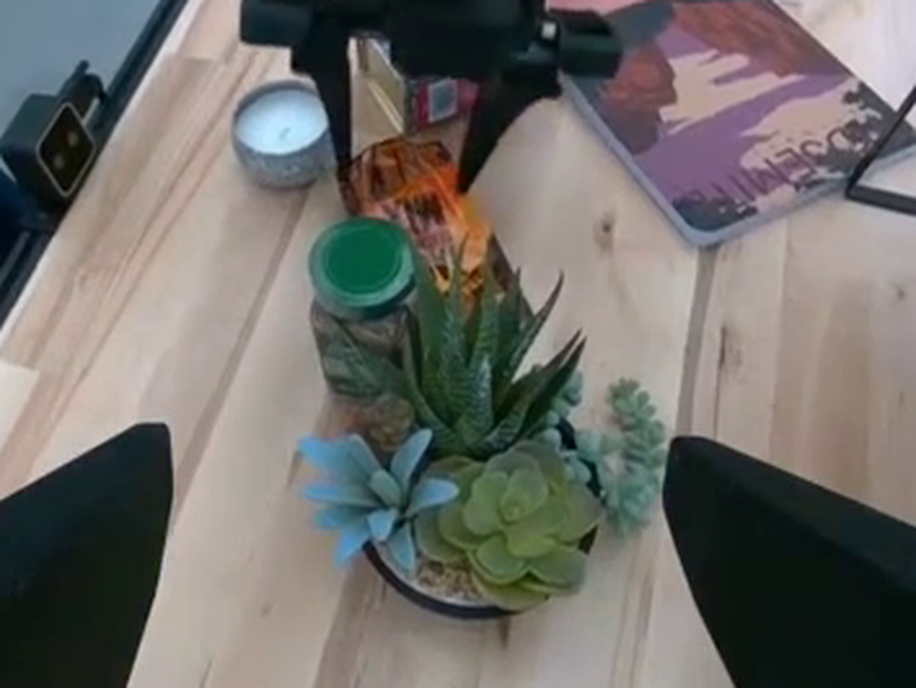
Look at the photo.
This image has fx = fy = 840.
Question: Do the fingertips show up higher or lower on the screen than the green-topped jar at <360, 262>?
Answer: lower

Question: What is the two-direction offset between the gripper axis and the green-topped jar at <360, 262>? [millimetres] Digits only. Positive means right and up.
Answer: [-5, -41]

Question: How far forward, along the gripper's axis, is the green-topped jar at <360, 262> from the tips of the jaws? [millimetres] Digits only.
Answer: 234

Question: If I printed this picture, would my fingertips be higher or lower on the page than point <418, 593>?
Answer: higher

